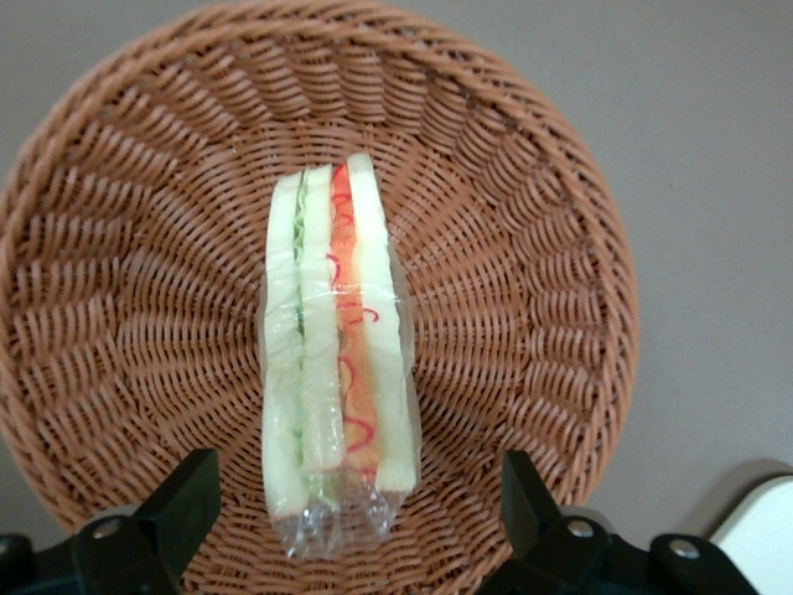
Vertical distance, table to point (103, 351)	0.7 inches
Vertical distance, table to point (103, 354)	0.7 inches
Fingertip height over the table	4.3 inches
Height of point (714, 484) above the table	0.0 inches
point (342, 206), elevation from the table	2.5 inches
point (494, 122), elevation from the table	1.9 inches
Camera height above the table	10.4 inches
